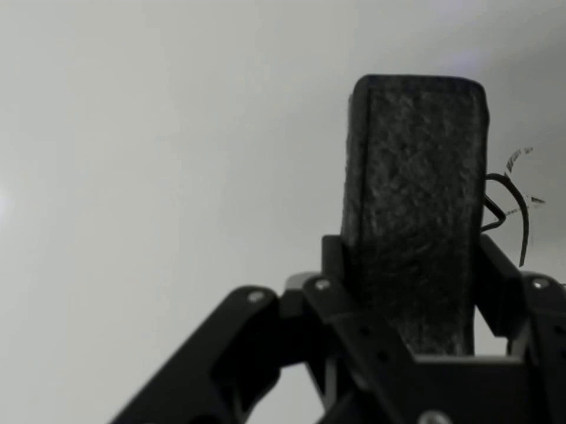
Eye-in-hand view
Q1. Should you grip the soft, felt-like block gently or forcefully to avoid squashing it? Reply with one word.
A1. Gently

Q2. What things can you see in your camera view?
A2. I can see black gripper fingers, a dark felt-like block, a pale smooth surface and some black marks on it.

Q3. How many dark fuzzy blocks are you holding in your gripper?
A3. I am holding one dark fuzzy block.

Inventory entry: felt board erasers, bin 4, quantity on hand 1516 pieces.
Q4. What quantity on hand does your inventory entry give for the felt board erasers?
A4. The entry gives a quantity on hand of 1516 pieces.

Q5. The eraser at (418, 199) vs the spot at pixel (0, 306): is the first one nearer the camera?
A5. yes

